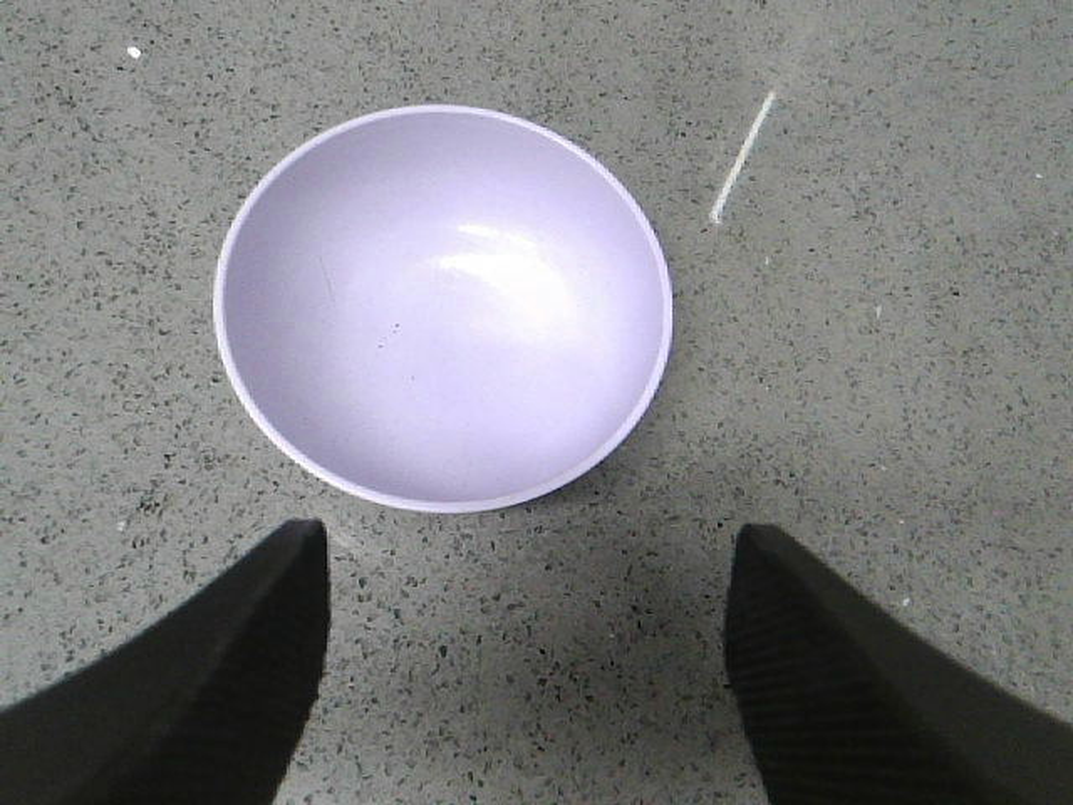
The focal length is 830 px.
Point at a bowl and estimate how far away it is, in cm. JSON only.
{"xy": [441, 302], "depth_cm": 29.5}
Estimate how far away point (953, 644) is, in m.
0.284
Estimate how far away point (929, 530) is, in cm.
29.9
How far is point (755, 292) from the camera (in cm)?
32.8
